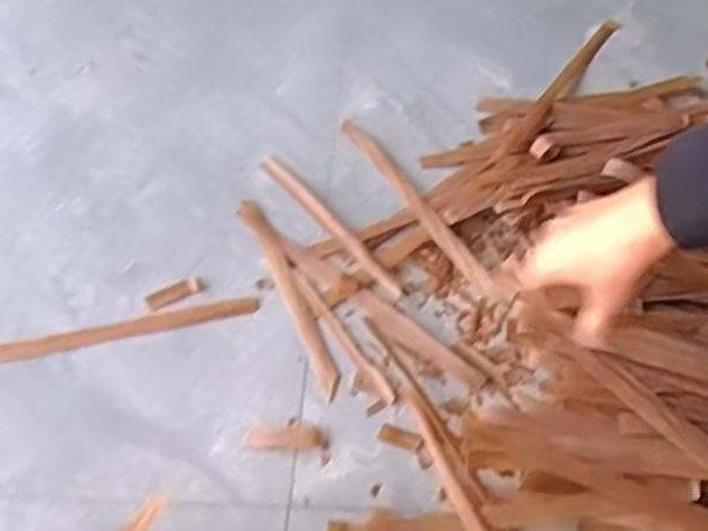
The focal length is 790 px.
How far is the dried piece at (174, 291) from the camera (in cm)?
76.0
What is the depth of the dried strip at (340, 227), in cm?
80.1
